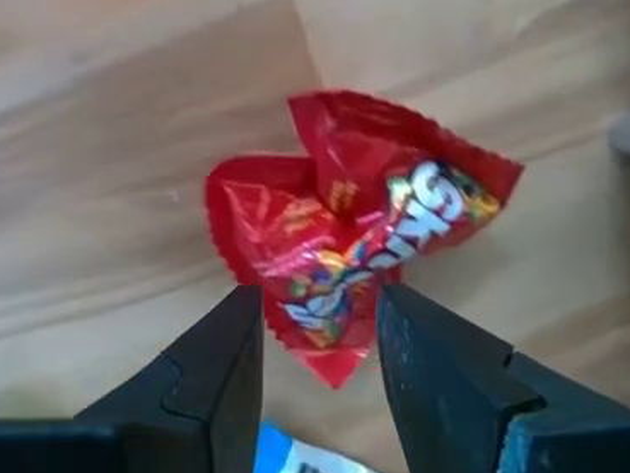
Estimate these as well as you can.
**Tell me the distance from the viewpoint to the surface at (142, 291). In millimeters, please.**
about 157 millimeters

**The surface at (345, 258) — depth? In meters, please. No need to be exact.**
about 0.13 meters

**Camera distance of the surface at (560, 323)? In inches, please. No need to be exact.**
about 6 inches

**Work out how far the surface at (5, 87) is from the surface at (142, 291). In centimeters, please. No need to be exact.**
about 7 centimeters

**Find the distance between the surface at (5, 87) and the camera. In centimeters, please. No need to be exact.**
about 14 centimeters

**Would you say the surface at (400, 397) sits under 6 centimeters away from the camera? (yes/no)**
no

